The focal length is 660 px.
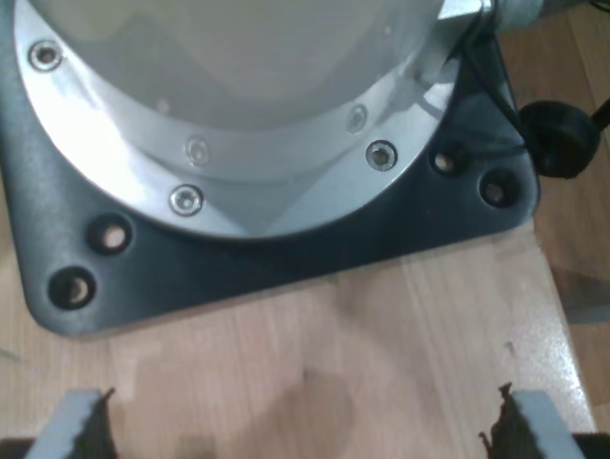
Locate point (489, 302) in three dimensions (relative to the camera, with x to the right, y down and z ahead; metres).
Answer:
(0.054, 0.021, 0.196)

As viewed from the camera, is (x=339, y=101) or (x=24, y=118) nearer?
(x=339, y=101)

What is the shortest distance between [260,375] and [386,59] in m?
0.095

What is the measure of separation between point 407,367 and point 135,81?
0.113m

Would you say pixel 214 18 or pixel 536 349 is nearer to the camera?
pixel 214 18

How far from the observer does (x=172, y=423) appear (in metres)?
0.182

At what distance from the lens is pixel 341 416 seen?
0.187m

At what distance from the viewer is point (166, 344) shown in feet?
0.609

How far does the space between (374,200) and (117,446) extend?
0.096 m

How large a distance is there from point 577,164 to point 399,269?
0.064m

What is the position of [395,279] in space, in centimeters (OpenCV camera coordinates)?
(2.7, 1.5, 19.4)

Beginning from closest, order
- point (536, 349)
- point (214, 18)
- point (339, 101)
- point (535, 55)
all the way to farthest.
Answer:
point (214, 18) < point (339, 101) < point (536, 349) < point (535, 55)

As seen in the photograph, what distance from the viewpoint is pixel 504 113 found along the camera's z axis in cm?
19.0

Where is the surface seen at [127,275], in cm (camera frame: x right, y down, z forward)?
(-4.8, 1.3, 18.3)

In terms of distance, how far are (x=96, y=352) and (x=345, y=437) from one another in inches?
2.85

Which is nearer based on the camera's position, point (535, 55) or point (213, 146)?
point (213, 146)

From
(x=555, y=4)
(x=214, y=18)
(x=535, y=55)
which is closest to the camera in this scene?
(x=214, y=18)

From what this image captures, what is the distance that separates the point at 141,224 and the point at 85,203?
0.016 metres

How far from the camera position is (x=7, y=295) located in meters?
0.184

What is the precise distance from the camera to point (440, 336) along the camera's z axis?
0.193 metres

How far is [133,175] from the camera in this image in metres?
0.175

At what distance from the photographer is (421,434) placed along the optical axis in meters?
0.188

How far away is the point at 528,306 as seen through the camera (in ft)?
0.646
